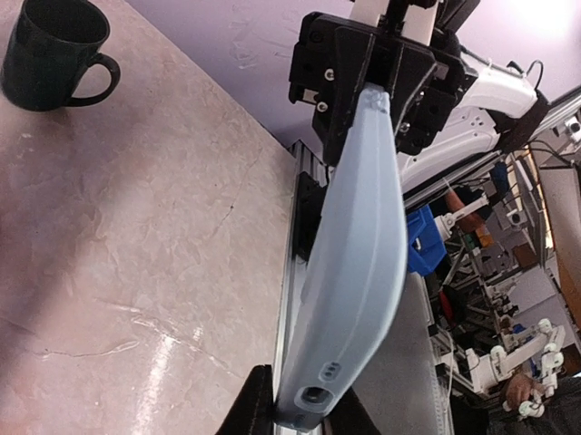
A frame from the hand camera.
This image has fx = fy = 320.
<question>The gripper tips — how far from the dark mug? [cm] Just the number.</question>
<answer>28.9</answer>
